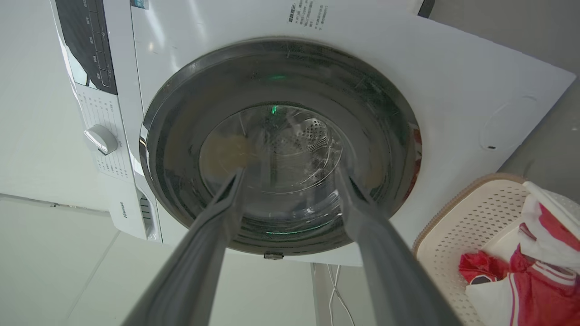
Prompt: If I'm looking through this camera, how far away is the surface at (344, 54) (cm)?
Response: About 27.6 centimeters.

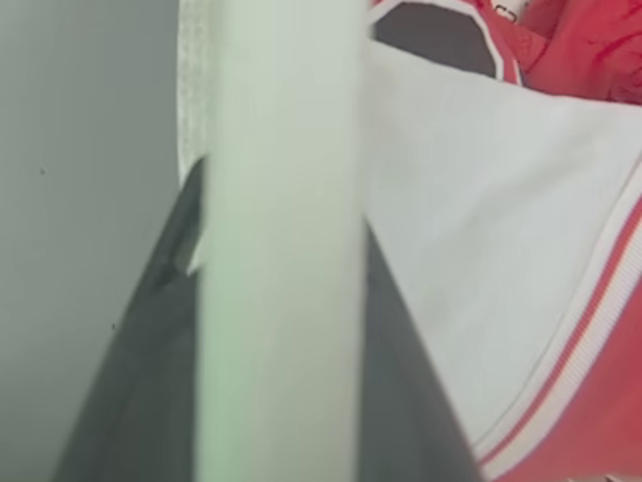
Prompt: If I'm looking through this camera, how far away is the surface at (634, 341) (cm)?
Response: About 20.8 centimeters.

